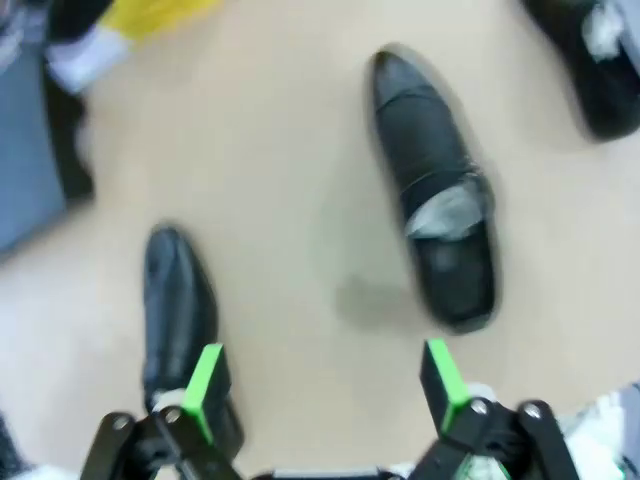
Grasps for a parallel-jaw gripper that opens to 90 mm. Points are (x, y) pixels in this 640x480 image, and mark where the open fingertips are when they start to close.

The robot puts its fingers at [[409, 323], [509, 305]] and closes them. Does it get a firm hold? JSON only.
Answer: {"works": false, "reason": "off_balance"}

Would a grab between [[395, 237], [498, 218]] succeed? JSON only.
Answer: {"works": true}

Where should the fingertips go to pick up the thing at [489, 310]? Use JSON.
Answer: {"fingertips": [[387, 207], [489, 176]]}

